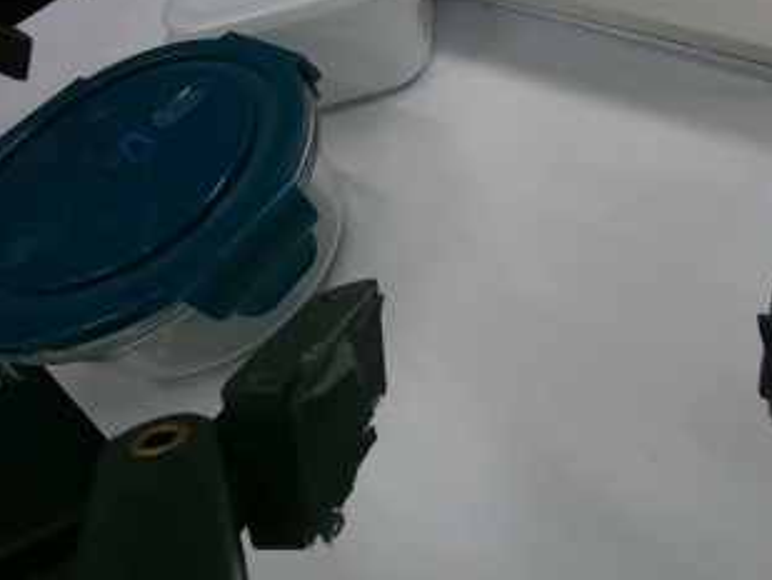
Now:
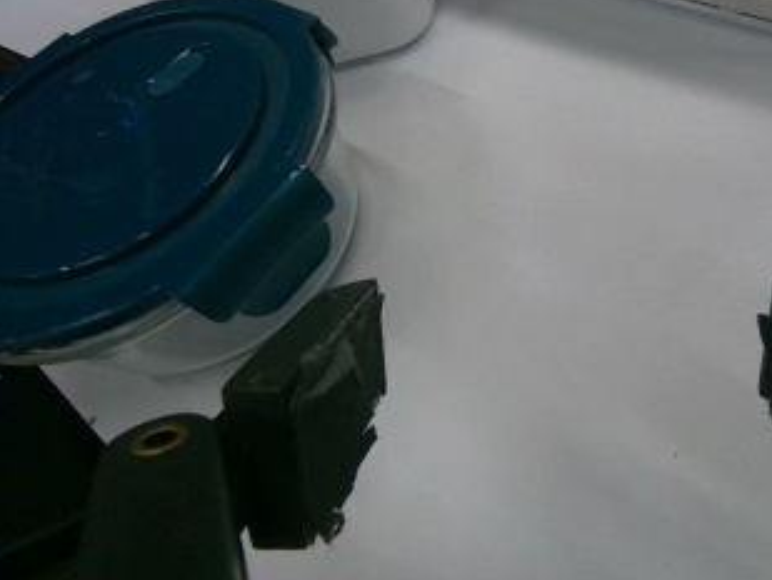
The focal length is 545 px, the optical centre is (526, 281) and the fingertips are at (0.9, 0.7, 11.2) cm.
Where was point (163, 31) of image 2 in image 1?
[168, 72]
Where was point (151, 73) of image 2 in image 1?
[157, 109]
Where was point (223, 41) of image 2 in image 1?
[220, 78]
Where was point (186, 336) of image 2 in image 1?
[187, 339]
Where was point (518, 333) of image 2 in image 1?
[507, 340]
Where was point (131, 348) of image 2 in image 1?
[136, 351]
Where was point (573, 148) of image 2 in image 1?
[559, 175]
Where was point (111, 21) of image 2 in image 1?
[120, 65]
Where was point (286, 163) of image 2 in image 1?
[275, 182]
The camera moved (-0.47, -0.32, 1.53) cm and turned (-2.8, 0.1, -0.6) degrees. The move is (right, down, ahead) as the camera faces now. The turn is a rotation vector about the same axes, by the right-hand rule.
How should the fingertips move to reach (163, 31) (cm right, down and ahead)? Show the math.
Match in image 1: (168, 72)
Lens distortion: small
Without the rotation = (168, 72) rotated by (2.8, -0.1, 0.6) degrees = (162, 37)
Parallax in y = 37 - 31 = 6 px, too small to triangulate
Estimated depth: about 20.2 cm
Right of the camera: about -13.6 cm
Down from the camera: about -9.4 cm
Offset = (right, down, depth) - fingertips = (-13.6, -9.4, 20.2) - (0.9, 0.7, 11.2) = (-14.5, -10.1, 9.0) cm
If I closed now, would that point be between the fingertips? no
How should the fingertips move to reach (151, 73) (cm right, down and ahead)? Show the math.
Match in image 1: (157, 109)
Lens distortion: small
Without the rotation = (157, 109) rotated by (2.8, -0.1, 0.6) degrees = (151, 75)
Parallax in y = 75 - 73 = 2 px, too small to triangulate
Estimated depth: about 19.1 cm
Right of the camera: about -13.3 cm
Down from the camera: about -7.4 cm
Offset = (right, down, depth) - fingertips = (-13.3, -7.4, 19.1) - (0.9, 0.7, 11.2) = (-14.2, -8.1, 7.9) cm
If I closed now, would that point be between the fingertips? no
